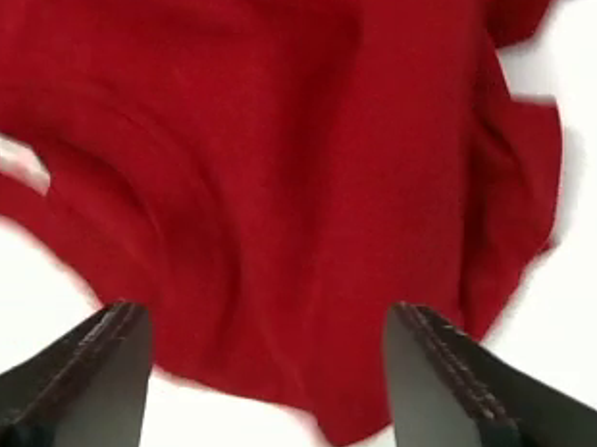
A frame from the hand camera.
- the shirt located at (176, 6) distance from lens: 25 centimeters
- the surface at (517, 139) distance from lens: 23 centimeters
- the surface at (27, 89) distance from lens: 29 centimeters
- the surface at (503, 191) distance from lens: 24 centimeters
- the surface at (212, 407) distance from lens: 29 centimeters
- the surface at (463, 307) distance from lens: 25 centimeters
